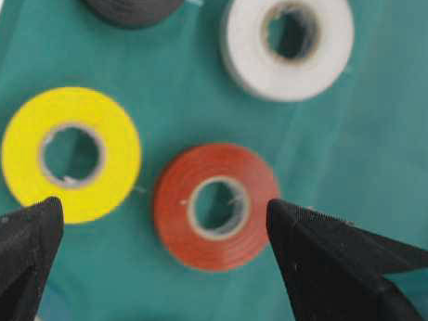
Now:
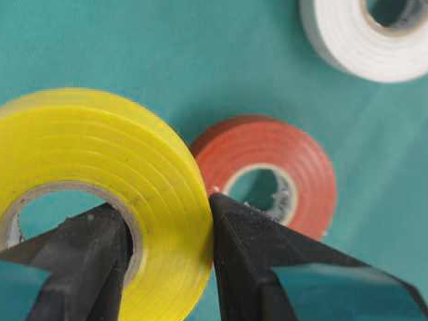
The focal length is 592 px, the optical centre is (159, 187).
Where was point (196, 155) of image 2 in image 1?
[164, 178]
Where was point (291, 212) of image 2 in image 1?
[247, 212]
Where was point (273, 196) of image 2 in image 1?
[231, 203]
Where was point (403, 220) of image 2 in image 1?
[342, 209]
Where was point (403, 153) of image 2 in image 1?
[328, 155]
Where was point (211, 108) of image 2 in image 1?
[169, 142]
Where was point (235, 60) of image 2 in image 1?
[181, 104]
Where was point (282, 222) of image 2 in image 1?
[242, 221]
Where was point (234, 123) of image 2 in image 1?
[189, 150]
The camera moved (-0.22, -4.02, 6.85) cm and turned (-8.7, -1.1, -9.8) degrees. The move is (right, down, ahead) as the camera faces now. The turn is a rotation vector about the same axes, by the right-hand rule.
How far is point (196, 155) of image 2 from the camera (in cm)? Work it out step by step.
Same point in image 1: (164, 178)
Lens distortion: small
Corrected for the turn = (164, 178) rotated by (8.7, 1.1, 9.8) degrees = (185, 90)
Shift in y = 90 − 155 = -65 px
Pixels from centre = 90 − 187 = -97 px
Depth = (focal length × move down − pixels from centre × move ahead) ÷ shift = (592 × (-4.02) − (-97) × 6.85) ÷ (-65) = (-2379.84 − (-664.45)) ÷ (-65) = -1715.39 ÷ (-65) = 26.4 cm
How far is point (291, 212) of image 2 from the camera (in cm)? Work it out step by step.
Same point in image 1: (247, 212)
Lens distortion: small
Corrected for the turn = (247, 212) rotated by (8.7, 1.1, 9.8) degrees = (261, 138)
Shift in y = 138 − 212 = -74 px
Pixels from centre = 138 − 187 = -49 px
Depth = (focal length × move down − pixels from centre × move ahead) ÷ shift = (592 × (-4.02) − (-49) × 6.85) ÷ (-74) = (-2379.84 − (-335.65)) ÷ (-74) = -2044.19 ÷ (-74) = 27.6 cm
